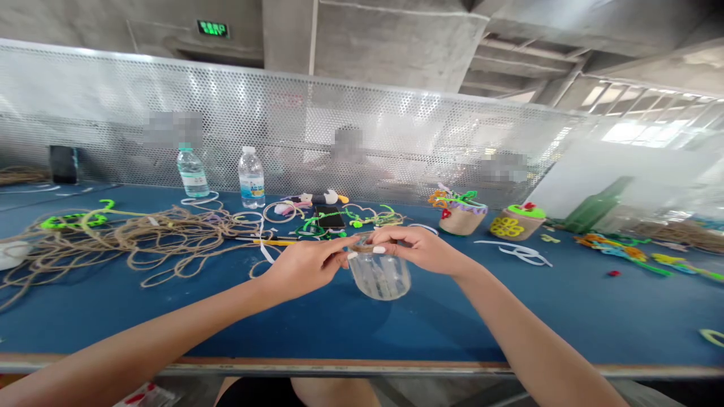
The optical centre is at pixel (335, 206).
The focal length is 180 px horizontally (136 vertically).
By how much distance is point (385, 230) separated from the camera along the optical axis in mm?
243

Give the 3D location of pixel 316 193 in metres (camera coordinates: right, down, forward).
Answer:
(-0.086, -0.077, 0.793)

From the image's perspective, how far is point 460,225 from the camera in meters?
0.499

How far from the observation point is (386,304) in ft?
0.884

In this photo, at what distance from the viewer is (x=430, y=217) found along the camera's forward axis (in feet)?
2.230

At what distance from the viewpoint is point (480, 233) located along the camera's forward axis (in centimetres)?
56.3

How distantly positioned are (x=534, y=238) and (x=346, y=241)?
0.726m

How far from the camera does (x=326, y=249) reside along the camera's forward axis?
208 mm

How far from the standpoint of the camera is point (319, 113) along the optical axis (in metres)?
2.944

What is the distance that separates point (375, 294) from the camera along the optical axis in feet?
0.820

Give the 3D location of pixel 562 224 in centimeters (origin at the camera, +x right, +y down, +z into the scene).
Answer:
(90.6, 9.6, 71.6)

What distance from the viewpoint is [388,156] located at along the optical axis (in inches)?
38.85

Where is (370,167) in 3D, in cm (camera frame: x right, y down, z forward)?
(18.3, -27.6, 96.6)

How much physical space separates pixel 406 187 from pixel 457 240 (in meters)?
0.428
